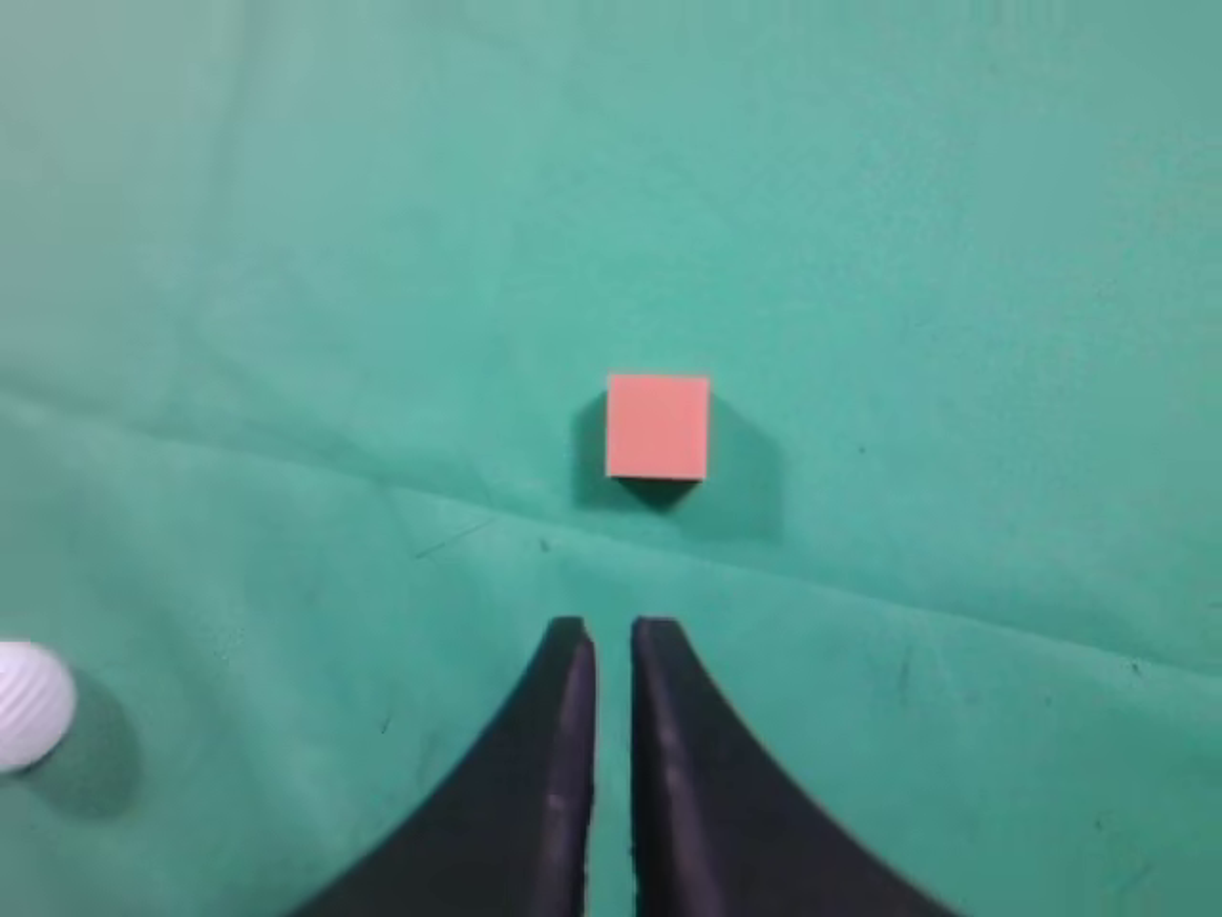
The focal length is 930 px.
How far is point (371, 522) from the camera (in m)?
0.365
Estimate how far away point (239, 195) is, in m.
0.383
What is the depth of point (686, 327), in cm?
37.1
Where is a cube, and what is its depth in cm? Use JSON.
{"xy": [659, 423], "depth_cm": 33.2}
